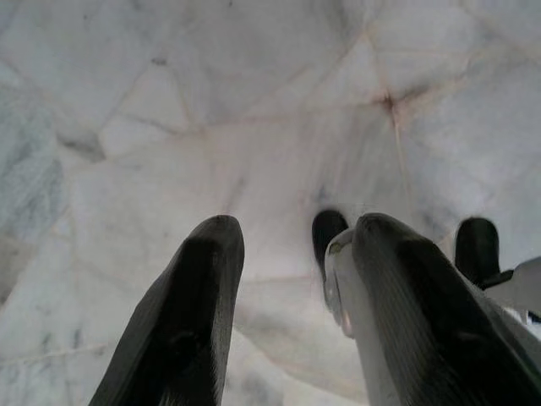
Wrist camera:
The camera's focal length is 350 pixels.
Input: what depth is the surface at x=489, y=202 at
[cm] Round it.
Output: 64 centimeters.
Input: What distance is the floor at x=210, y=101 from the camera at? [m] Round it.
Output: 0.69 meters.
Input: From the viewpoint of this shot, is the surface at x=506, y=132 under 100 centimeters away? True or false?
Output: True.
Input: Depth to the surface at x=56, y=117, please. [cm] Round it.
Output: 74 centimeters.
